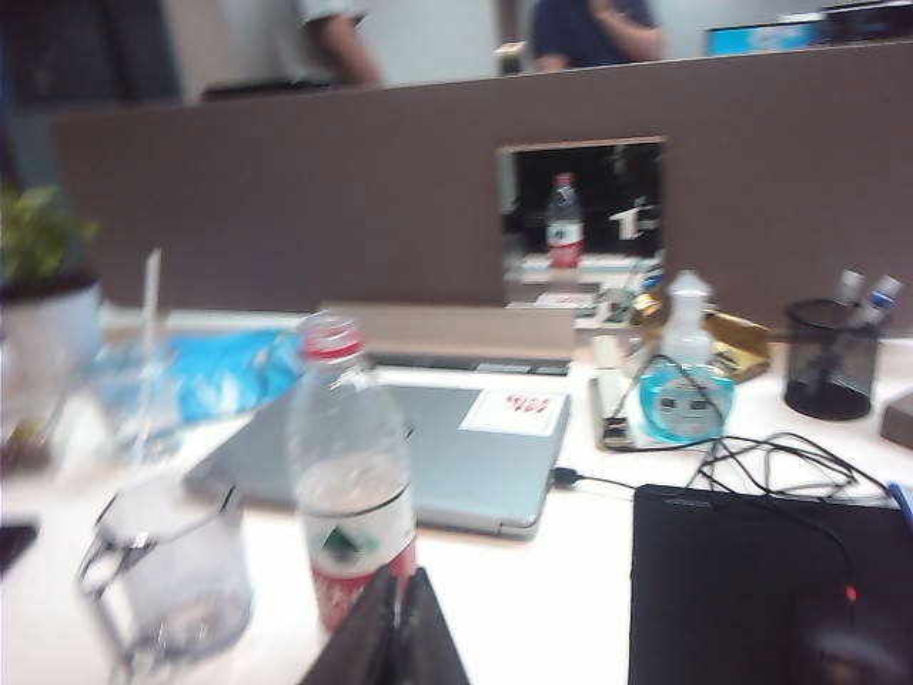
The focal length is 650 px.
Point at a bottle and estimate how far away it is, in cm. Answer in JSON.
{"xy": [347, 427], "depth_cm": 33.3}
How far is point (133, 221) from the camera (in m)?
1.014
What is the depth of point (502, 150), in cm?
81.2
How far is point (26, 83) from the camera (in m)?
2.336
